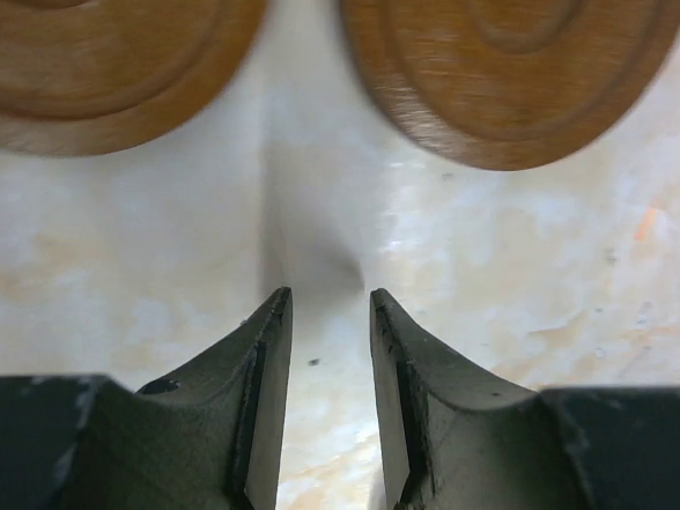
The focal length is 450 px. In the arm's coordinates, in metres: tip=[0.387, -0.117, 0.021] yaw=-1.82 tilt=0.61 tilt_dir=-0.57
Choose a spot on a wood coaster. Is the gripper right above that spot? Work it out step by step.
Wood coaster: at (503, 65)
Where the gripper would land: (327, 292)
Gap right in the picture ~ 0.052 m
Gap up in the picture ~ 0.072 m
Picture right, in the arm's axes = (cos(yaw), sin(yaw)) = (cos(-1.82), sin(-1.82)) = (-0.247, -0.969)
Picture up, in the arm's axes = (-sin(yaw), cos(yaw)) = (0.969, -0.247)
Move = gap right * picture right + gap up * picture up = 0.052 * (-0.247, -0.969) + 0.072 * (0.969, -0.247) = (0.057, -0.068) m
Goal = tip + move = (0.387, -0.117) + (0.057, -0.068) = (0.444, -0.185) m
Length of the move = sqrt(0.057**2 + (-0.068)**2) = 0.089 m
Lined up (within 0.02 m)? 0.089 >= 0.02, so no
